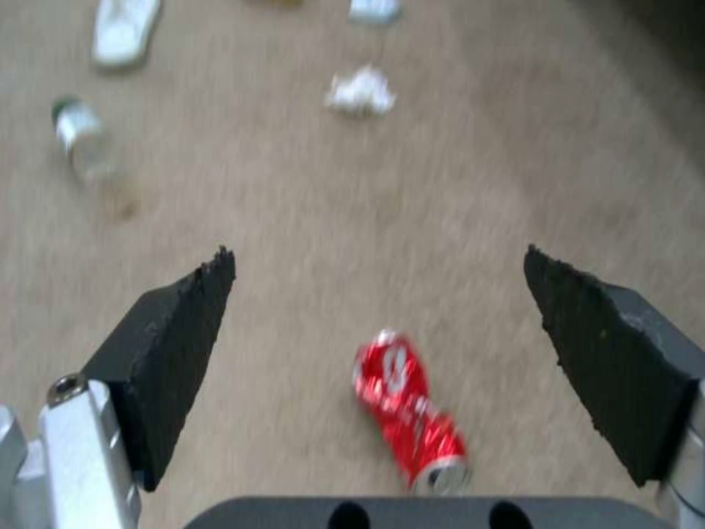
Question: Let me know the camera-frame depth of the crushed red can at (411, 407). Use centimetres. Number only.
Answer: 32.6

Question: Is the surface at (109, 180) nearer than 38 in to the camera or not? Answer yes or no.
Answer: yes

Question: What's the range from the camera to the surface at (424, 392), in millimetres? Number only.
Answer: 339

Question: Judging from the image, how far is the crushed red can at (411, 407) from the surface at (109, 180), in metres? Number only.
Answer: 0.453

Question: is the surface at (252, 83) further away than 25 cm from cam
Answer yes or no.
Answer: yes

